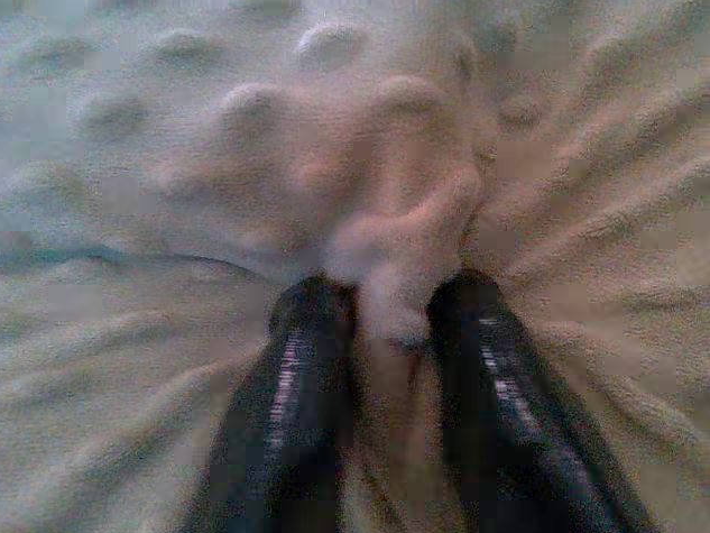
Operator: In the actual world, the point at [356, 350] is how far from the pillow at [404, 262]?
Robot: 1.8 centimeters
Operator: Compute the depth of the pillow at [404, 262] in camera coordinates.
(1) 17.0 centimeters (2) 3.8 centimeters (3) 8.0 centimeters (4) 1.8 centimeters
Robot: 3
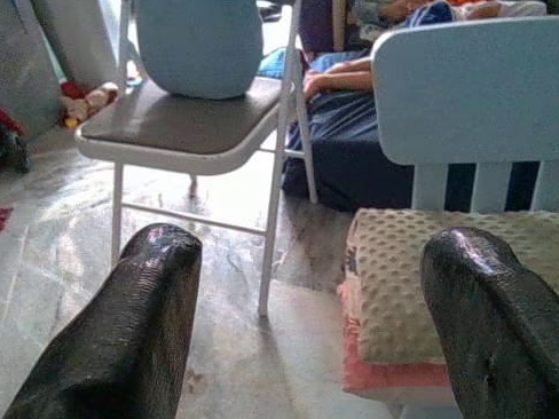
Operator: In the actual world, the pillow at [197, 26] is how far from the point at [493, 333]?
(1) 66.0 centimeters (2) 94.6 centimeters
Robot: 2
Operator: Compute the depth of the point at [288, 87] in camera coordinates.
(1) 60.1 centimeters (2) 93.4 centimeters
Robot: 2
